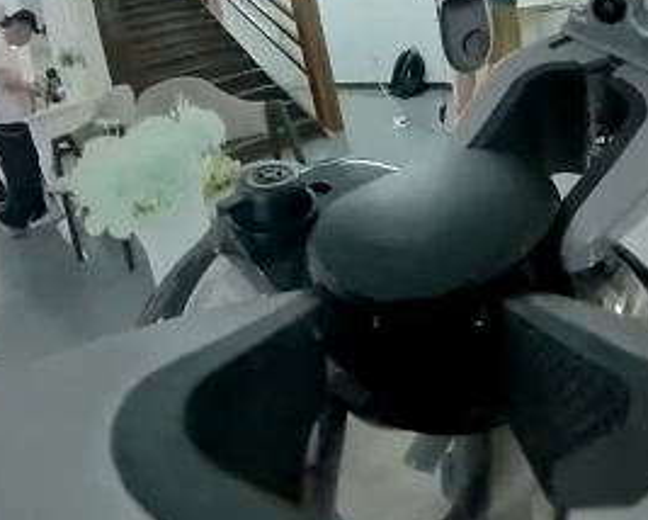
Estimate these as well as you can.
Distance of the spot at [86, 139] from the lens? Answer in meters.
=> 1.82 m.
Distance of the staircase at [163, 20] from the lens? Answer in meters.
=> 3.34 m.
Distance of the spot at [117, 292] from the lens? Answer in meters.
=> 1.68 m.
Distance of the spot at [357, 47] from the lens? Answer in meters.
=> 3.71 m.
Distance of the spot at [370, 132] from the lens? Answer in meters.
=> 2.71 m.
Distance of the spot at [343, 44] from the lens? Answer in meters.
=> 3.86 m.
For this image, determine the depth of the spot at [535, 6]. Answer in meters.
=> 1.71 m.
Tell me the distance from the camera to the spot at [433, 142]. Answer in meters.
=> 2.24 m.
